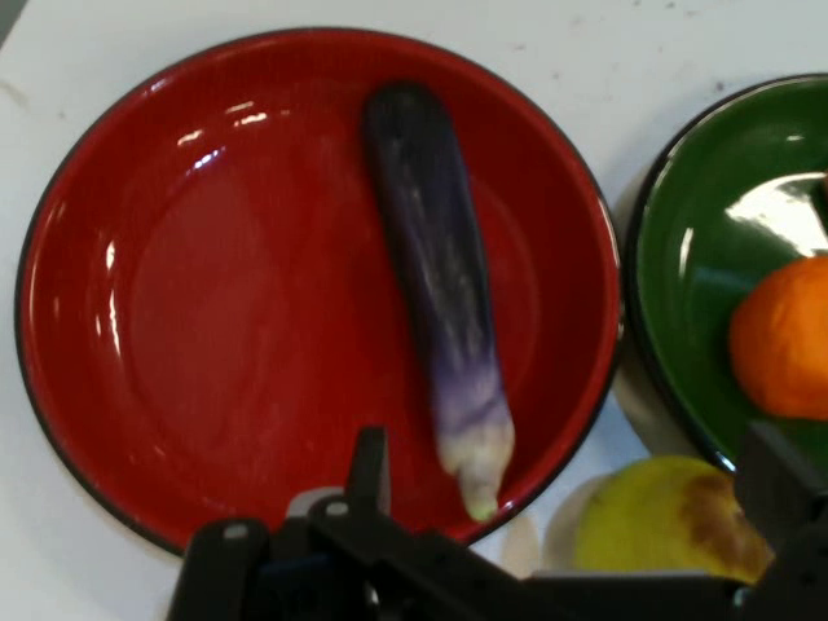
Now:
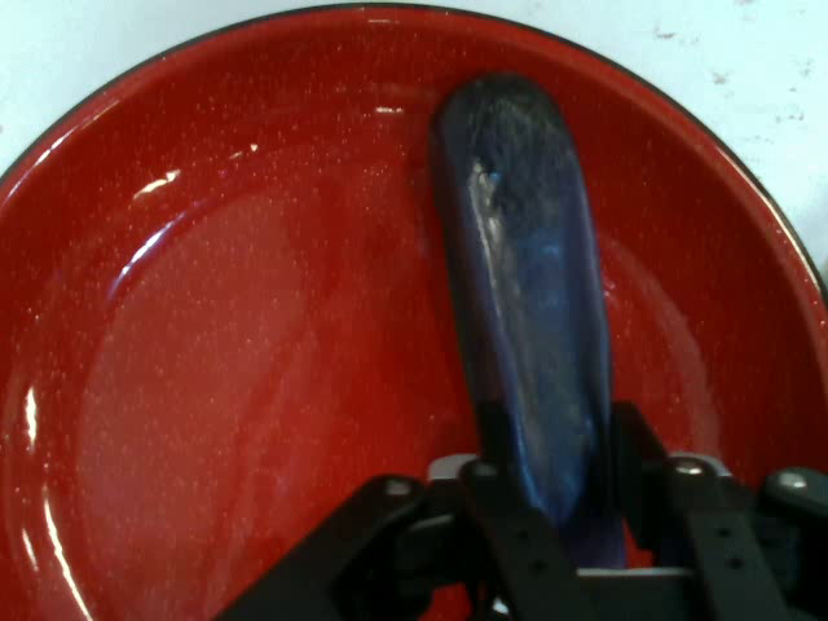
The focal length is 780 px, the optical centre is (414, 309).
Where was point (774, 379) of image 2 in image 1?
[567, 252]
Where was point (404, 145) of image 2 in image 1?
[344, 119]
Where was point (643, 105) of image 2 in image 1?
[490, 89]
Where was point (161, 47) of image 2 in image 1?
[180, 57]
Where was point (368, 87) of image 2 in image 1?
[317, 82]
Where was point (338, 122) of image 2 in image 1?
[300, 104]
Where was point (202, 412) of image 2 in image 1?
[217, 285]
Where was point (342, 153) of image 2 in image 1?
[303, 124]
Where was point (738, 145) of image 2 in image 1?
[562, 118]
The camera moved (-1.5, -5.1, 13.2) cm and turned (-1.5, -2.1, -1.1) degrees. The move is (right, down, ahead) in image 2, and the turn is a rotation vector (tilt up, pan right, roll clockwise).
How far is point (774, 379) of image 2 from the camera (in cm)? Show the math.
In image 1: (567, 252)
Lens distortion: small
Without the rotation = (567, 252) rotated by (1.5, 2.1, 1.1) degrees = (599, 234)
Parallax in x = 599 - 774 = -175 px
Pixels from centre = 599 - 414 = 185 px
Depth = (focal length * move right - pixels from centre * move ahead) / parallax = (780 * (-1.5) - 185 * 13.2) / (-175) = (-1170 - 2442) / (-175) = -3612 / (-175) = 20.6 cm
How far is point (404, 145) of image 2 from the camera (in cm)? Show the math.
In image 1: (344, 119)
Lens distortion: small
Without the rotation = (344, 119) rotated by (1.5, 2.1, 1.1) degrees = (376, 97)
Parallax in y = 97 - 145 = -48 px
Pixels from centre = 97 - 309 = -212 px
Depth = (focal length * move down - pixels from centre * move ahead) / parallax = (780 * (-5.1) - (-212) * 13.2) / (-48) = (-3978 - (-2798.4)) / (-48) = -1179.6 / (-48) = 24.6 cm
